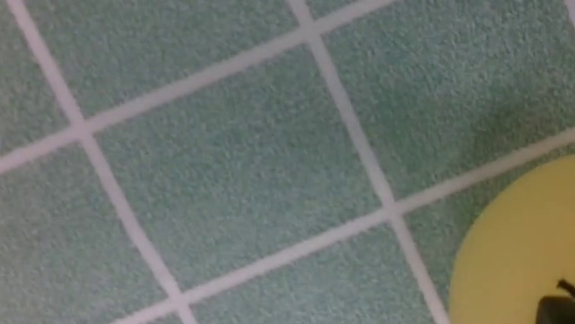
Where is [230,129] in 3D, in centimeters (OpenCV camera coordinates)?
(-1.1, -0.6, 14.9)

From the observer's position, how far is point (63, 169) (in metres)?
0.153

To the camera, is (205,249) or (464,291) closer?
(464,291)

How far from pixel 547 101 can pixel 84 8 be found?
0.090 m

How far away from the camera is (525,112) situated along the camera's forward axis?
5.69 inches

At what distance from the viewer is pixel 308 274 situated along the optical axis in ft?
0.509

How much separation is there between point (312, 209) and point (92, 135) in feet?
0.147

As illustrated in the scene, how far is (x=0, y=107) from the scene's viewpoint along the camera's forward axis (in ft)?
0.494

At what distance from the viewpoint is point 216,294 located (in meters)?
0.157

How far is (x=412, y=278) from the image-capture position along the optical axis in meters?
0.154

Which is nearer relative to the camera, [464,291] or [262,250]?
[464,291]

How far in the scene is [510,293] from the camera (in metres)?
0.125

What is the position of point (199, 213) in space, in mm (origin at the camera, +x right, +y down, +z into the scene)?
(-17, 10, 153)

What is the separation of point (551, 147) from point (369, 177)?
3.7cm

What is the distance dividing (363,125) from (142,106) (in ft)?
0.140

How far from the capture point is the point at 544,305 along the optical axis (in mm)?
108

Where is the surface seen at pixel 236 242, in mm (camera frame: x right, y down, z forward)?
(-10, 16, 154)

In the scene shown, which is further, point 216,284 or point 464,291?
point 216,284

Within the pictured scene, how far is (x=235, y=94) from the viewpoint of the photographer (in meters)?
0.147

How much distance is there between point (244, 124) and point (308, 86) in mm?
14

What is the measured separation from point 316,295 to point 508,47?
6.3 cm
